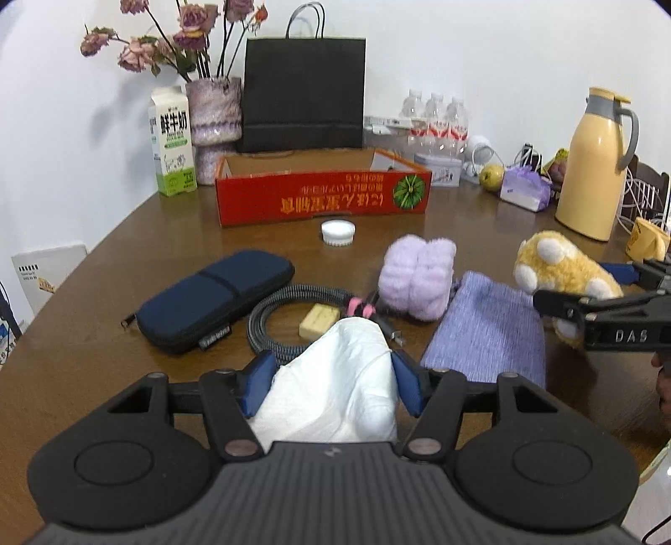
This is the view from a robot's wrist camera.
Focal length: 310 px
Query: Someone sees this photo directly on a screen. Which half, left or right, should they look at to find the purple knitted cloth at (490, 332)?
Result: right
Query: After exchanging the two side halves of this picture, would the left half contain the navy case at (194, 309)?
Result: no
